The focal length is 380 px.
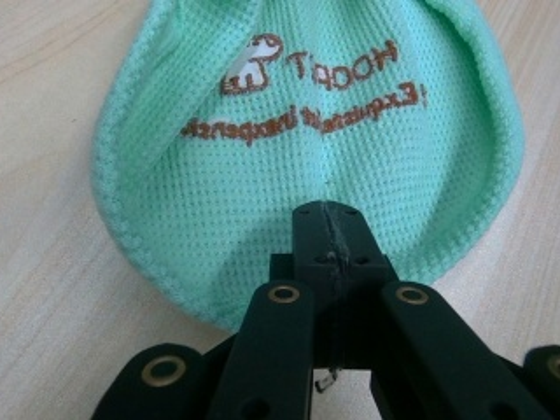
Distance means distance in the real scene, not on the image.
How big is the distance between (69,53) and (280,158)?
0.080 metres

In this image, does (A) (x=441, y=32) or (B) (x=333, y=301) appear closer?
(B) (x=333, y=301)

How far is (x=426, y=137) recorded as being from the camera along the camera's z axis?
107 mm

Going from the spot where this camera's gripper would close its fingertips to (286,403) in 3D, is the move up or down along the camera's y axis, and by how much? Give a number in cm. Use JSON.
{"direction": "down", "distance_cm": 1.7}

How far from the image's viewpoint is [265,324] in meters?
0.062

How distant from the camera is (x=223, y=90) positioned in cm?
10.3

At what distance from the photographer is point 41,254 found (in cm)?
10.4

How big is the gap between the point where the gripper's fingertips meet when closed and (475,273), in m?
0.052

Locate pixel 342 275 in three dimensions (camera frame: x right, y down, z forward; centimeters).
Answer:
(1.2, 1.3, 7.5)

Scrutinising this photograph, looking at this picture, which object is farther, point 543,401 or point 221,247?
point 221,247

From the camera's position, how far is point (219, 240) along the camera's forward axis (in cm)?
9.4

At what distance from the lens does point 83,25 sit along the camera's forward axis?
12.5 centimetres

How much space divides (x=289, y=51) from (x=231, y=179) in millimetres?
41

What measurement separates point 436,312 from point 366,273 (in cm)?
1.5

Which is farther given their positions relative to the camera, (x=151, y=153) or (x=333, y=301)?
(x=151, y=153)

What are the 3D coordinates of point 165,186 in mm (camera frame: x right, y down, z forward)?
(-29, -6, 96)

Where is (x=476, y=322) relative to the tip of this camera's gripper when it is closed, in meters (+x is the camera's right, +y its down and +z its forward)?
(0.048, 0.027, 0.002)

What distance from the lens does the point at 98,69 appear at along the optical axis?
0.121m

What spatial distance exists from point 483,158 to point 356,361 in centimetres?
7.3

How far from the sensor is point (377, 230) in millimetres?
99

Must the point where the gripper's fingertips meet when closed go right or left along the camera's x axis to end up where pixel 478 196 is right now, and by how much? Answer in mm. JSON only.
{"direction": "right", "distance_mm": 43}

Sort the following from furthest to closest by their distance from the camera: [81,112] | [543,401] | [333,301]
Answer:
[81,112] → [333,301] → [543,401]

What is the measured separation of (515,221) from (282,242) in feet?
0.280

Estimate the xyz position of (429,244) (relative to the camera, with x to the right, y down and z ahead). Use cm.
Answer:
(4.0, 0.9, 10.0)

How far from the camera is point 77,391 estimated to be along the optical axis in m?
0.096

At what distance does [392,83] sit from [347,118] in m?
0.017

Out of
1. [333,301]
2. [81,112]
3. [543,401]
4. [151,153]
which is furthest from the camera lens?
[81,112]
